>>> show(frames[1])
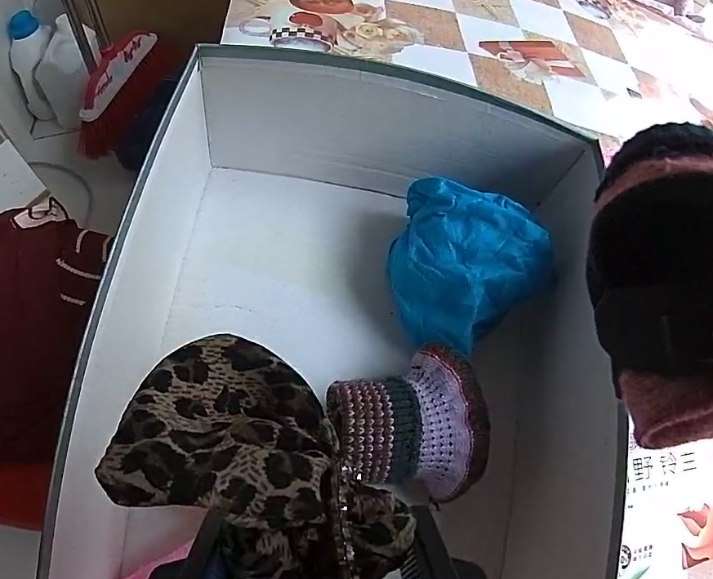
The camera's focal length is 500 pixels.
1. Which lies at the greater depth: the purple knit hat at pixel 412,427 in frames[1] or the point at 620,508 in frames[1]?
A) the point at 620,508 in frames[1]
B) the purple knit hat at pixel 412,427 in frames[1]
B
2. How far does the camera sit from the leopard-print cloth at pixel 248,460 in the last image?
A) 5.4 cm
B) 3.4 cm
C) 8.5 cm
C
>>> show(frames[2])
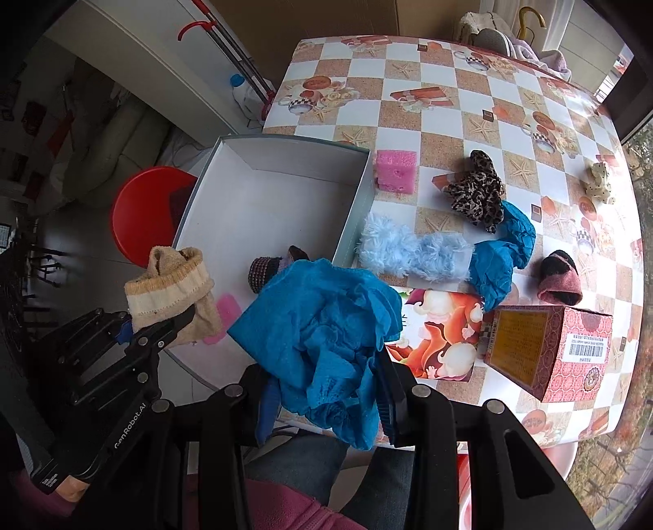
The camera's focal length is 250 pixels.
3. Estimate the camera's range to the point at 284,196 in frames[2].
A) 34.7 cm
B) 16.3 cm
A
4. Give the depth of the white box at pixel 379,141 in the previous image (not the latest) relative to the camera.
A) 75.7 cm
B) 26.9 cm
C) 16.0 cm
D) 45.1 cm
B
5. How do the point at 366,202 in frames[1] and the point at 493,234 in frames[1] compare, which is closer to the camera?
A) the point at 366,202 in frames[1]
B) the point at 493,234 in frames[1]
B
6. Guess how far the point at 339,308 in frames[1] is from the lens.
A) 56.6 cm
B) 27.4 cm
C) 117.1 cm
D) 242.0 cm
B
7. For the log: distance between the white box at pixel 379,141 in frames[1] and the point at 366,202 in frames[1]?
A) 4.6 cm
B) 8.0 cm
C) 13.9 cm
A
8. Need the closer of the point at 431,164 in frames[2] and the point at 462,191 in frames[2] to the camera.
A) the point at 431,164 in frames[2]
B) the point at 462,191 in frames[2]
B
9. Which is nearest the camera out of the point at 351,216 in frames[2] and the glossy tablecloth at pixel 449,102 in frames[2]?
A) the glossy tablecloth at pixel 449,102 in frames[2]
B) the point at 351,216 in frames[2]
B
